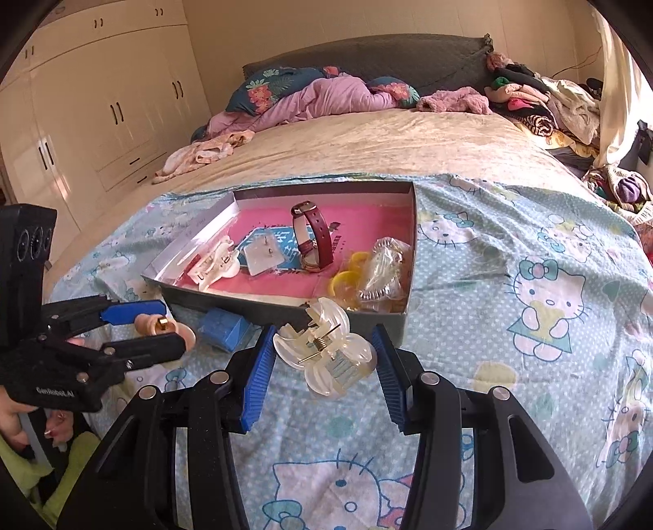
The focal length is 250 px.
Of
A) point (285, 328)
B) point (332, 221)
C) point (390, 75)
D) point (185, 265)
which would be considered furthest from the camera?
point (390, 75)

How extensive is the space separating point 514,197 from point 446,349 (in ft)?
1.017

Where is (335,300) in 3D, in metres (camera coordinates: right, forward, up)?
(0.009, 0.198, -0.026)

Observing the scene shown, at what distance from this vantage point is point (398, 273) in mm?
186

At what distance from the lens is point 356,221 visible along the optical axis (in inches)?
12.51

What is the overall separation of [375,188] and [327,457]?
31.6 cm

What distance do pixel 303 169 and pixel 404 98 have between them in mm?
1095

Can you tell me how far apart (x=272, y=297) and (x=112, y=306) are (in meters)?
0.152

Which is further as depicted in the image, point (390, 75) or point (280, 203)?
point (390, 75)

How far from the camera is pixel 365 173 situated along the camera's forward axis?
1.419 feet

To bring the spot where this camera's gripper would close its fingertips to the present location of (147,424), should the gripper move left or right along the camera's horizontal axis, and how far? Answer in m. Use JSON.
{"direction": "left", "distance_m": 0.051}

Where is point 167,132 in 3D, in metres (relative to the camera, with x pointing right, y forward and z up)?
(-1.603, 1.907, 1.380)

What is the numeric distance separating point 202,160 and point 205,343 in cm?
98.6

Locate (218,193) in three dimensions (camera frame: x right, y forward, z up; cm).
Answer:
(-24.3, 52.4, 17.1)

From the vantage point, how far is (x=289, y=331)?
0.102 meters

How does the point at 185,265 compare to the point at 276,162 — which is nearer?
the point at 185,265

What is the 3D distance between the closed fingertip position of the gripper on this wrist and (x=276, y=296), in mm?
119

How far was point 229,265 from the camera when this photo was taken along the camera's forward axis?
0.272m

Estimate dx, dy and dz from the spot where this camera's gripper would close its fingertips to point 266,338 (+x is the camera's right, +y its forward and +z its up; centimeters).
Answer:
(-2.6, -2.8, 0.7)

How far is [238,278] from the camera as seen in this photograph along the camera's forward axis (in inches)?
10.65

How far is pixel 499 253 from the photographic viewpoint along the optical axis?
0.209 metres

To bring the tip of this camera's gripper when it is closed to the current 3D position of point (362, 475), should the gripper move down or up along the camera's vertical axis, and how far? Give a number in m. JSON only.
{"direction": "down", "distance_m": 0.091}

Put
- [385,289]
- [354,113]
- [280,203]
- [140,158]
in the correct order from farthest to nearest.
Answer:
[140,158] → [354,113] → [280,203] → [385,289]

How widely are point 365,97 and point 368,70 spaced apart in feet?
1.920

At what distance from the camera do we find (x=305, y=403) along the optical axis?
0.160 meters

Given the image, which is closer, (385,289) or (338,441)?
(338,441)

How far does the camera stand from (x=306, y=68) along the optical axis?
50.57 inches
